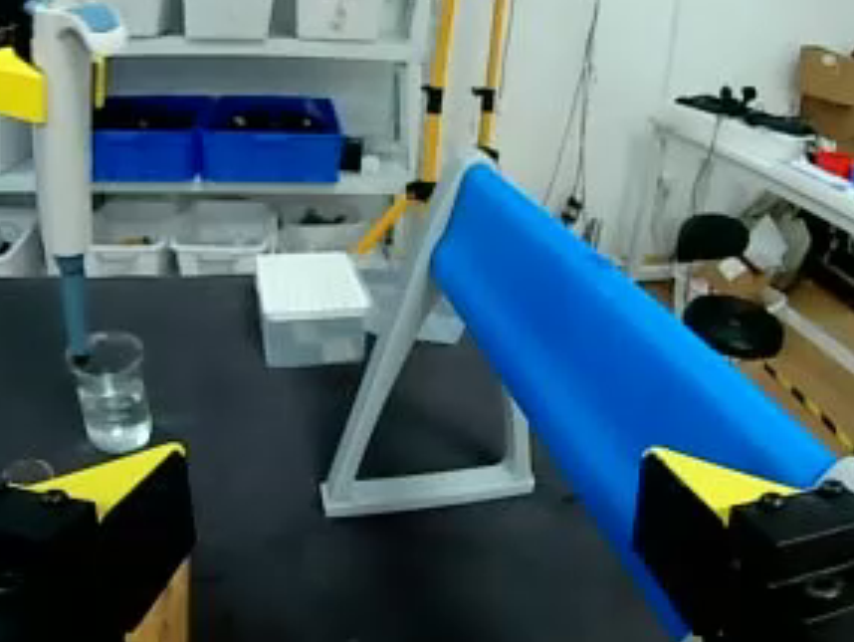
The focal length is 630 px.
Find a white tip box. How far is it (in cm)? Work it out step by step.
Position in the image: (315, 303)
Opposite edges: (259, 313), (373, 305)
Size in the image = √((373 - 259)² + (313 - 305)²) = 114 px
Physical size ≈ 10.9 cm
Distance from the camera = focal length × physical size / size in the image = 630 × 10.9 / 114 = 60.2 cm
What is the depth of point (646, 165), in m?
2.814
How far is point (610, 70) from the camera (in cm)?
258.9
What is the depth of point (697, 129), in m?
2.178
